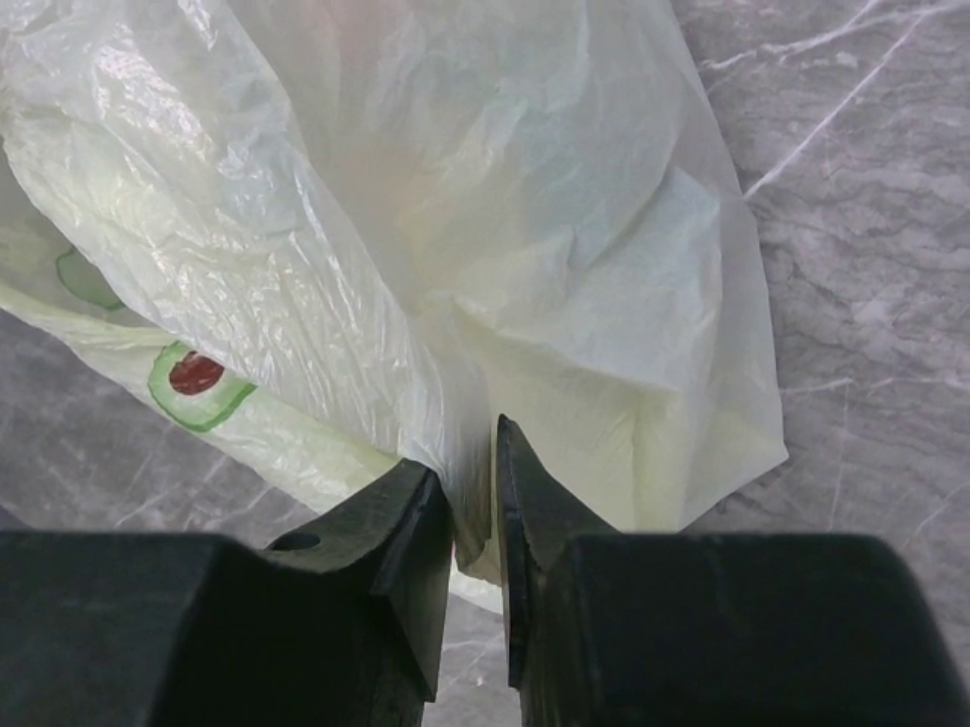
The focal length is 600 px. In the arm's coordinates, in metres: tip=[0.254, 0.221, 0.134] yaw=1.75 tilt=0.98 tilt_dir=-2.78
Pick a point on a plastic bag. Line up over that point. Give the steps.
Plastic bag: at (429, 218)
Spot straight below the gripper: (548, 425)
Error right in the image ≈ -0.041 m
Error up in the image ≈ 0.081 m
Image right, in the arm's axes = (cos(yaw), sin(yaw)) = (cos(1.75), sin(1.75)) = (-0.178, 0.984)
Image up, in the arm's axes = (-sin(yaw), cos(yaw)) = (-0.984, -0.178)
Move = error right × image right + error up × image up = -0.041 × (-0.178, 0.984) + 0.081 × (-0.984, -0.178) = (-0.072, -0.055) m
Goal = tip + move = (0.254, 0.221) + (-0.072, -0.055) = (0.182, 0.166) m
Length of the move = √((-0.072)² + (-0.055)²) = 0.091 m
Lined up already (within 0.02 m)? 0.091 ≥ 0.02, so no
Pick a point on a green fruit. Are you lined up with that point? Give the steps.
Green fruit: at (193, 390)
Spot straight below the gripper: (548, 425)
Error right in the image ≈ -0.124 m
Error up in the image ≈ 0.014 m
Image right, in the arm's axes = (cos(yaw), sin(yaw)) = (cos(1.75), sin(1.75)) = (-0.178, 0.984)
Image up, in the arm's axes = (-sin(yaw), cos(yaw)) = (-0.984, -0.178)
Move = error right × image right + error up × image up = -0.124 × (-0.178, 0.984) + 0.014 × (-0.984, -0.178) = (0.008, -0.125) m
Goal = tip + move = (0.254, 0.221) + (0.008, -0.125) = (0.262, 0.096) m
Length of the move = √(0.008² + (-0.125)²) = 0.125 m
Lined up (within 0.02 m)? 0.125 ≥ 0.02, so no
